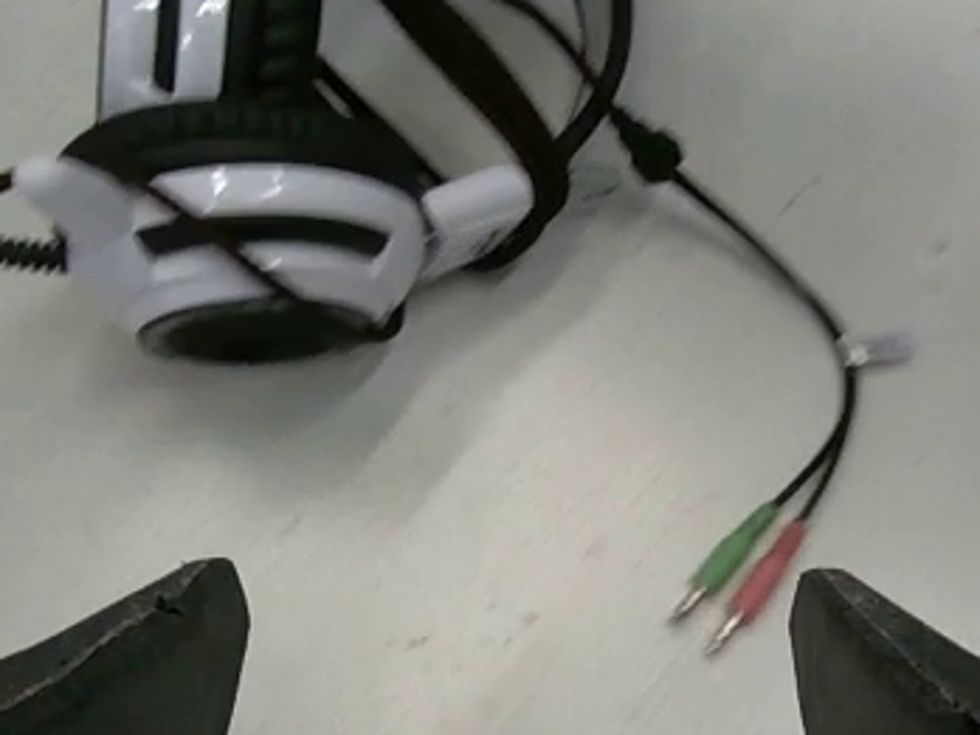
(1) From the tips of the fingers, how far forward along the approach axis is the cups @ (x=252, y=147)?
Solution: Still 158 mm.
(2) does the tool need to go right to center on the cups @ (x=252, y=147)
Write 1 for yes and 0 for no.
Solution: 0
